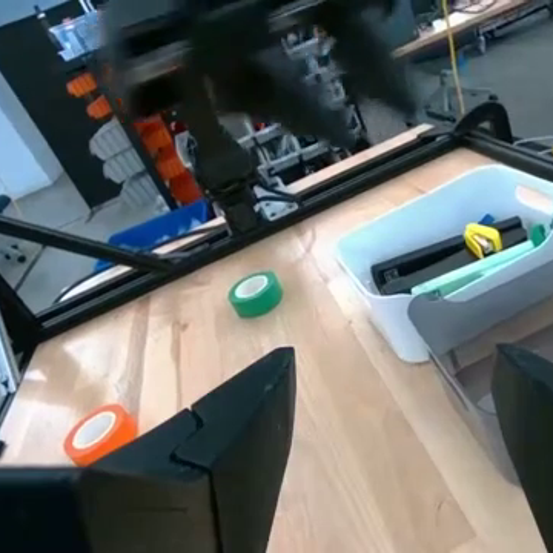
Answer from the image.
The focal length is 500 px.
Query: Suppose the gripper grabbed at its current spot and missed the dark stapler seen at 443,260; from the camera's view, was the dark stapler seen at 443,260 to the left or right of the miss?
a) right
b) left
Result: a
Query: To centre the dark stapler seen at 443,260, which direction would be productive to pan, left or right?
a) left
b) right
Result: b
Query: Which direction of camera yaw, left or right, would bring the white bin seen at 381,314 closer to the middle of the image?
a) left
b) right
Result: b
